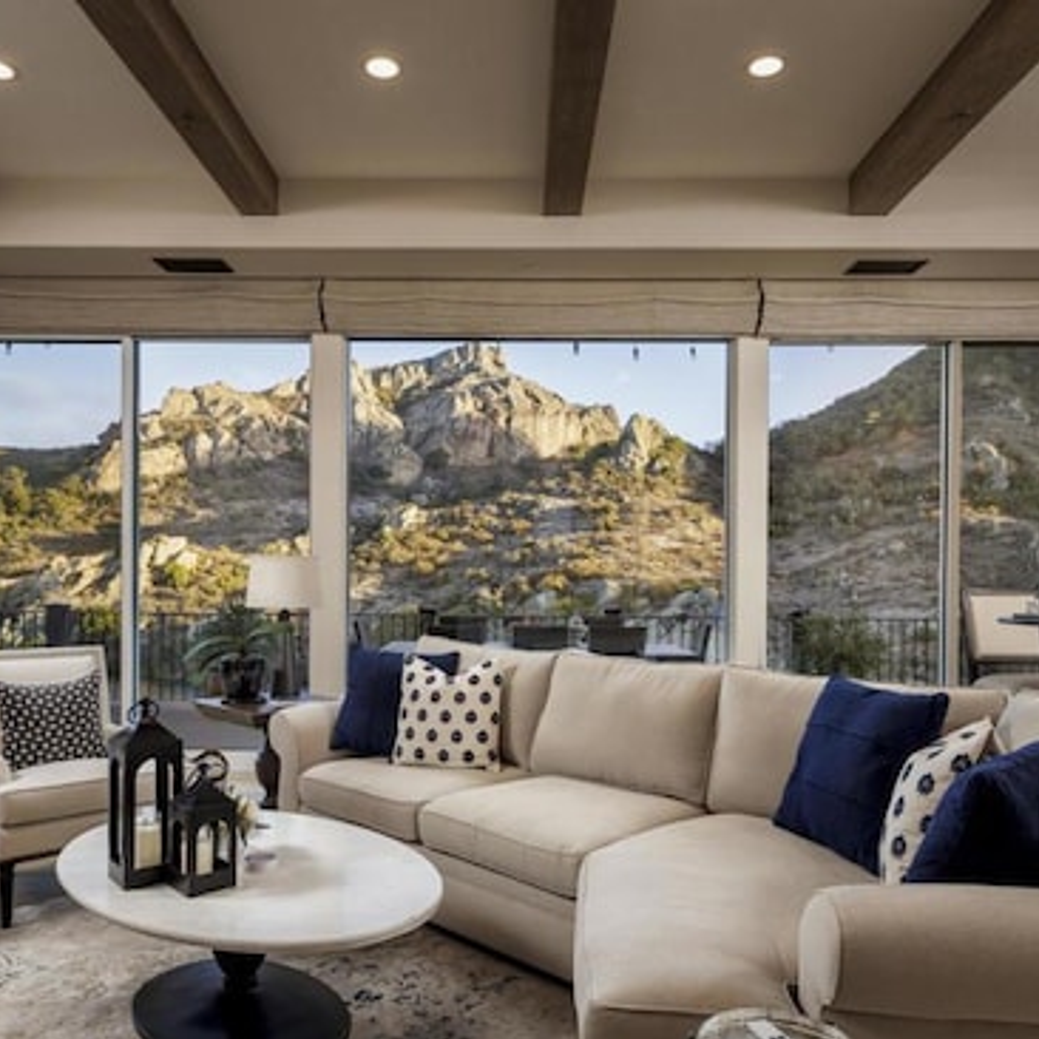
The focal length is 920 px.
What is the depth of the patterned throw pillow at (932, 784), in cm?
197.3
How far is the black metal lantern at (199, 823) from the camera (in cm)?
215.2
